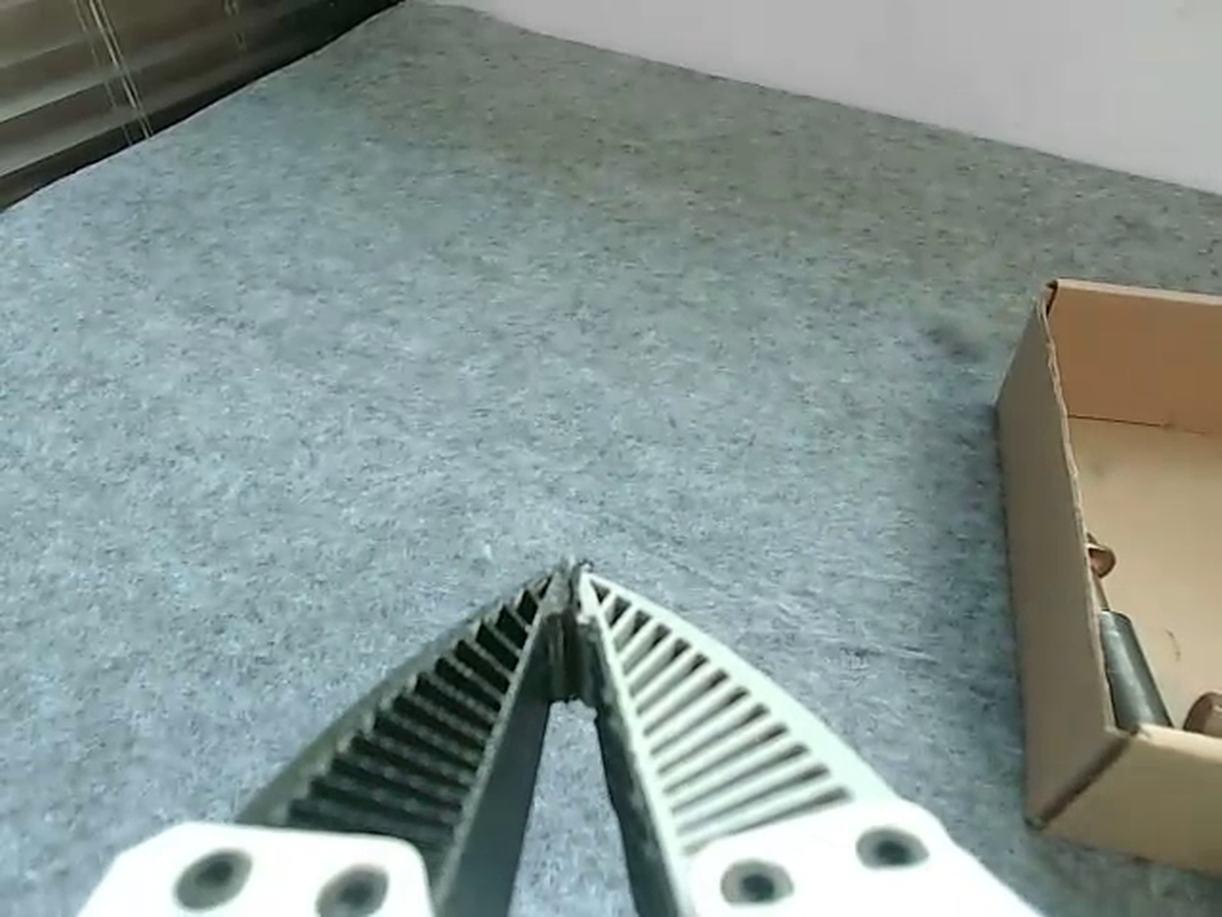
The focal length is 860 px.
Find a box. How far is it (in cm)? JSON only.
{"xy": [1110, 405], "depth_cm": 28.4}
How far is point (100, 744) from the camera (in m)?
0.222
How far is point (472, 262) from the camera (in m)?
0.366
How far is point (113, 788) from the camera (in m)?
0.214
